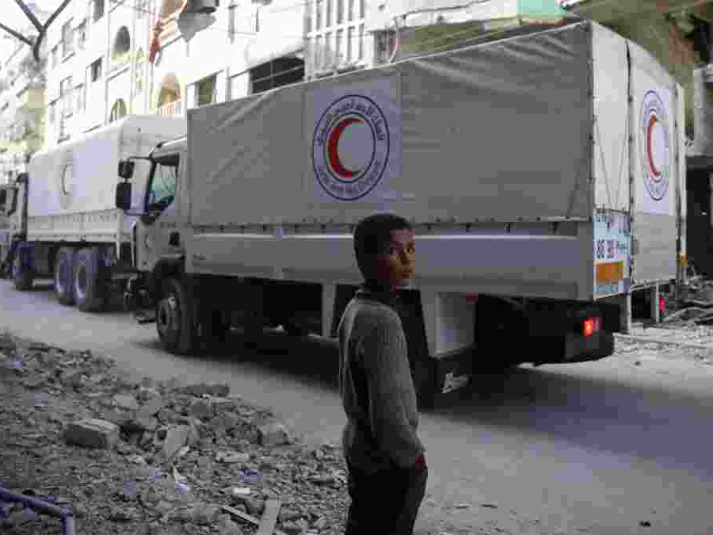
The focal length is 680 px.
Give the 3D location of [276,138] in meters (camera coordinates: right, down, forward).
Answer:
(-0.86, -1.38, 7.26)

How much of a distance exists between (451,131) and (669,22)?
10103mm

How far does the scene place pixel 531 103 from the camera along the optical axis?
515 centimetres

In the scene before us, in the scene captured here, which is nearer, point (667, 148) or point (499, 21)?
point (667, 148)

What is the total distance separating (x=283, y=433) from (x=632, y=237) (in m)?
3.25

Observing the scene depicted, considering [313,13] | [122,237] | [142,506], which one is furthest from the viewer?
[313,13]

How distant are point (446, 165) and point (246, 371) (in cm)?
357

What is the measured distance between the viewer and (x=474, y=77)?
5.52m

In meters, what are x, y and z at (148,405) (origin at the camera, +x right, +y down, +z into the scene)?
(-1.48, 0.98, 4.84)

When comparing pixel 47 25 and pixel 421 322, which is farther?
pixel 421 322

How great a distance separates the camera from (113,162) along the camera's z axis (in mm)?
12883

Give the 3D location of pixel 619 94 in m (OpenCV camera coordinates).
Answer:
(2.08, -1.36, 5.31)

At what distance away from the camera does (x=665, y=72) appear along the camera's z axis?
251 inches

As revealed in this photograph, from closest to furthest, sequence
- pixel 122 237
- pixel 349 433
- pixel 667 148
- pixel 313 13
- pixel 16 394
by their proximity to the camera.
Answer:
pixel 349 433
pixel 16 394
pixel 667 148
pixel 122 237
pixel 313 13

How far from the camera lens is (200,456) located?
4.29 meters

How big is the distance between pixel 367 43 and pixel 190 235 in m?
9.70

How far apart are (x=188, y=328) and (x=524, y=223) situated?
4.83 metres

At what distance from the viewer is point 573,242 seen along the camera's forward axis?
4915mm

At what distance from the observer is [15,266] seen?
60.6 feet

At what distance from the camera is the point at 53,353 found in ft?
23.4

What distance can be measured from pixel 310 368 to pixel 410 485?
5.98 meters

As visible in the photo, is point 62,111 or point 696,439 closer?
point 696,439

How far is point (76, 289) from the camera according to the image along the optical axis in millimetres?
14085
